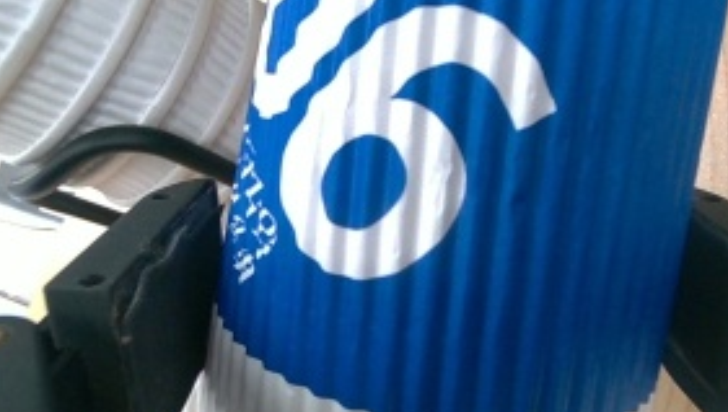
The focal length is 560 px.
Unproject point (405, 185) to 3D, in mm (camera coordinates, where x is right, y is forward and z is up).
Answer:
(4, 56, 2)

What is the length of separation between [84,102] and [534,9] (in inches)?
4.36

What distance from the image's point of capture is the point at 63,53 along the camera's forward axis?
125 mm

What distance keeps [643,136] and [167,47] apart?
4.48 inches

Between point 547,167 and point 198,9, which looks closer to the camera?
point 547,167

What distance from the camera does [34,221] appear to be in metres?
1.707

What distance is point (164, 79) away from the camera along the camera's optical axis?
0.452 feet

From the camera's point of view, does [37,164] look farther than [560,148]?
Yes

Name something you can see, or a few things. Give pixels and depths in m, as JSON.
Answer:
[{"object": "cup", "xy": [454, 156], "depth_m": 0.055}]

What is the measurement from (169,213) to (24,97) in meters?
0.072

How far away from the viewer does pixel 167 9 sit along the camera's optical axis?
137 millimetres

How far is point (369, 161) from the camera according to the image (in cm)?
5.7

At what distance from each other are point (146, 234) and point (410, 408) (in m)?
0.040

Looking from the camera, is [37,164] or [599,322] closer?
[599,322]

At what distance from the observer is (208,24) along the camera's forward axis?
0.145 meters

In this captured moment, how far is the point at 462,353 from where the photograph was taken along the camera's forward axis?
5.7 cm

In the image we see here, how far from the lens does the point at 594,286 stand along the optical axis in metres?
0.059

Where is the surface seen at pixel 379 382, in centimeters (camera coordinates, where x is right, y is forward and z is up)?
(0.2, 5.8, -1.8)
